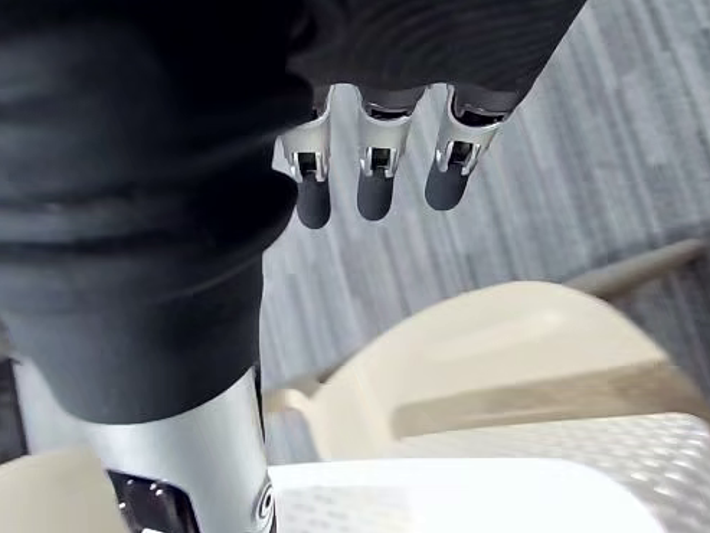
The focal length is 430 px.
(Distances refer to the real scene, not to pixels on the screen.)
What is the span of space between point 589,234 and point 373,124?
0.590m

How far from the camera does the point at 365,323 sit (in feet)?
3.422

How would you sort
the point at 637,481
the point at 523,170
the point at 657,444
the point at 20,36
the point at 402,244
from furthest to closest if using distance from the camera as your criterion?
the point at 402,244, the point at 523,170, the point at 657,444, the point at 637,481, the point at 20,36

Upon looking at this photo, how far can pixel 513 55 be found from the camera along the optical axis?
0.082 meters

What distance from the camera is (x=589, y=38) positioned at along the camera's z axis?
0.605m

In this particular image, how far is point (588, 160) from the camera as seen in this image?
62.5 cm

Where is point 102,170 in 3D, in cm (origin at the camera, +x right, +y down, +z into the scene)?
(-2.5, -1.0, 4.4)

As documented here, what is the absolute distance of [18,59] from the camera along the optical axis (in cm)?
3.8

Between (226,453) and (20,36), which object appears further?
(226,453)

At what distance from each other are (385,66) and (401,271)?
0.864m

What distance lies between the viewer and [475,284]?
2.597 feet

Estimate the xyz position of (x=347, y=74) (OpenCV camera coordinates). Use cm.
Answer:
(-0.1, -3.2, 7.3)

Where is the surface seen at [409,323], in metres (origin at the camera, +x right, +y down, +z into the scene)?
(0.049, 0.051, 0.390)

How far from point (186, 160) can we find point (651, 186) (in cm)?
67.3

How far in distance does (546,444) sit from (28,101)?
293 mm

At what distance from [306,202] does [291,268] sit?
1.092 meters

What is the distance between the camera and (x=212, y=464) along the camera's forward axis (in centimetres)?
6.9

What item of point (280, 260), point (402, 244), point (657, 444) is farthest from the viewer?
point (280, 260)

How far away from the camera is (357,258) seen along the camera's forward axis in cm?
103.5

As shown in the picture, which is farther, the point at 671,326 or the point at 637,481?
the point at 671,326

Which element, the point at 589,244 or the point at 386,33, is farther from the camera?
the point at 589,244

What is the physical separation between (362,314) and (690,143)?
0.704 metres

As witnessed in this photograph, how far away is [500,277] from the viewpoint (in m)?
0.752
